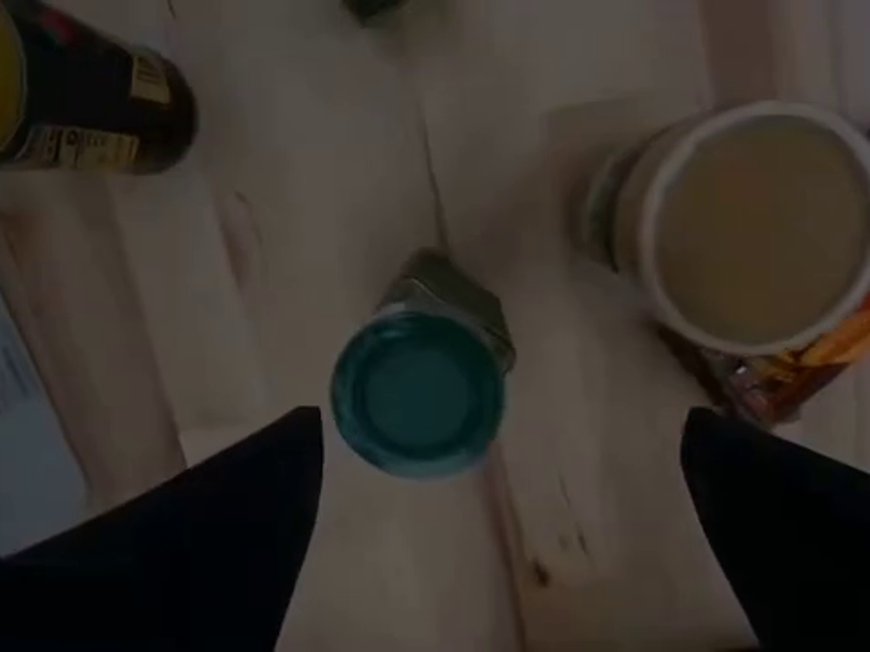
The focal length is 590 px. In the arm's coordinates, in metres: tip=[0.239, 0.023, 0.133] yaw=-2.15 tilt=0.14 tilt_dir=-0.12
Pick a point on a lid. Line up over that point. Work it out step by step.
Lid: pixel (417, 383)
Spot straight below the gripper: (502, 295)
Error right in the image ~ -0.017 m
Error up in the image ~ 0.011 m, ignoring height (the point only appears below the landing spot because of the viewpoint)
Image right, in the arm's axes = (cos(yaw), sin(yaw)) = (cos(-2.15), sin(-2.15)) = (-0.547, -0.837)
Image up, in the arm's axes = (-sin(yaw), cos(yaw)) = (0.837, -0.547)
Move = error right * image right + error up * image up = -0.017 * (-0.547, -0.837) + 0.011 * (0.837, -0.547) = (0.019, 0.008) m
Target = tip + move = (0.239, 0.023) + (0.019, 0.008) = (0.258, 0.031) m
Distance to move = sqrt(0.019**2 + 0.008**2) = 0.021 m
Lined up before the move (within 0.02 m)? 0.021 >= 0.02, so no
